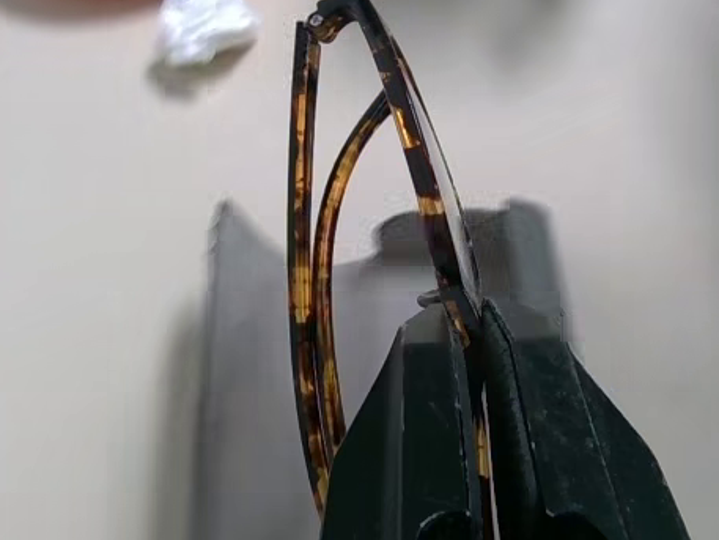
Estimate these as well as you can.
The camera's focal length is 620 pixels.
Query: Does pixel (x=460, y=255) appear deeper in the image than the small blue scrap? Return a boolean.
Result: Can't see any small blue scrap.
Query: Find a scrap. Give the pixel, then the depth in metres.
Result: (x=206, y=18), 0.283 m
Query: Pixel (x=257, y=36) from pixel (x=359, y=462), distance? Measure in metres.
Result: ~0.268 m.
